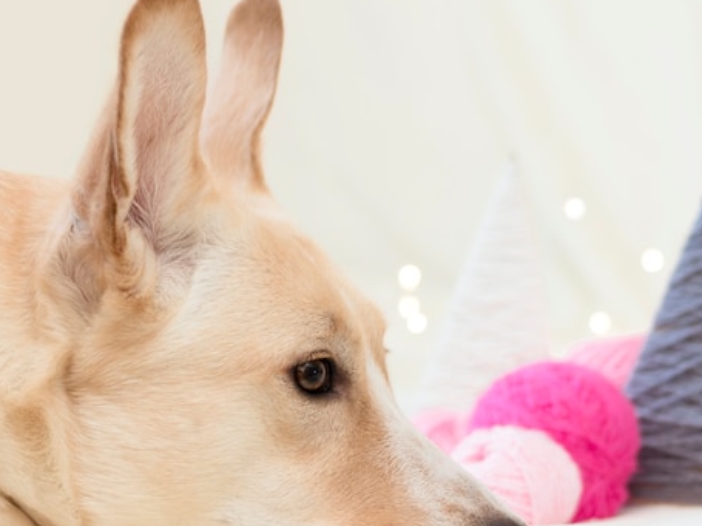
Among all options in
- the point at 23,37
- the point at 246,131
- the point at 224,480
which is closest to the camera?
the point at 224,480

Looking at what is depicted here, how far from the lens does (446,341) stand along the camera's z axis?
2.53m

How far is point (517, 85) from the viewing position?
3.99m

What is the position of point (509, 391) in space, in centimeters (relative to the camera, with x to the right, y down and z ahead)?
(26, 21, 211)

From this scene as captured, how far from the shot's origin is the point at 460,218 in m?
4.12

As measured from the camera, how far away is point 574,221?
12.7 ft

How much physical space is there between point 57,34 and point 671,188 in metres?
1.88

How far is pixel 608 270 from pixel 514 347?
1.48 meters

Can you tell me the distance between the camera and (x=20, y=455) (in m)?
1.33

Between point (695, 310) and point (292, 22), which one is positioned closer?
point (695, 310)

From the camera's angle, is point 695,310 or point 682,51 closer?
point 695,310

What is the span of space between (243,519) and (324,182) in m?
2.87

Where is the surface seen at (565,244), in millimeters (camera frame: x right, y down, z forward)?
(646, -56, 3893)

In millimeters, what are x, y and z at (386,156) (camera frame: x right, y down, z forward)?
(115, -346, 4198)

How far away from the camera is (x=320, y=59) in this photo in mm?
4209

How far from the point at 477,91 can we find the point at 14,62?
142 cm

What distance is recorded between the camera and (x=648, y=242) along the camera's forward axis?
3849 millimetres

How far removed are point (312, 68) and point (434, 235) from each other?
68 cm

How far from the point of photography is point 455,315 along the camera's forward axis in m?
2.53

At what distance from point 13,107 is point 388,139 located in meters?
1.20

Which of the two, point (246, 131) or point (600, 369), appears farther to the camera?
point (600, 369)

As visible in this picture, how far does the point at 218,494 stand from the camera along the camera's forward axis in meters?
1.35

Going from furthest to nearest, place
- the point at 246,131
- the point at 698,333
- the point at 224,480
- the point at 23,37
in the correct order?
the point at 23,37
the point at 698,333
the point at 246,131
the point at 224,480
